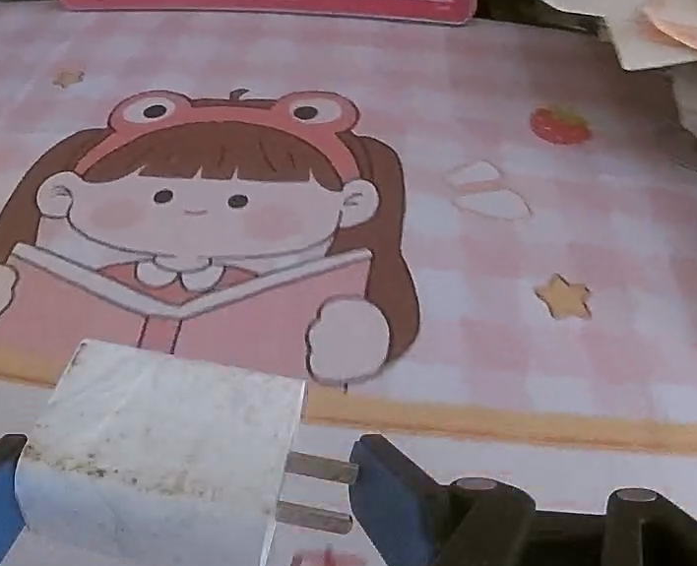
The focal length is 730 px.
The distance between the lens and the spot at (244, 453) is 12.4cm.
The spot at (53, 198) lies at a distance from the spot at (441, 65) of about 25.4cm.
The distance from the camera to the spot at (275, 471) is 12.2cm.
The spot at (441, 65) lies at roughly 45.5cm from the camera.
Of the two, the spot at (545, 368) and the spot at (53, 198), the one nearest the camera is the spot at (545, 368).
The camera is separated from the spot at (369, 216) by 34.3cm.
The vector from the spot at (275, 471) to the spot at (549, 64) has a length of 41.1cm.
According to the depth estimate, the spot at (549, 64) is 46.3cm from the camera.
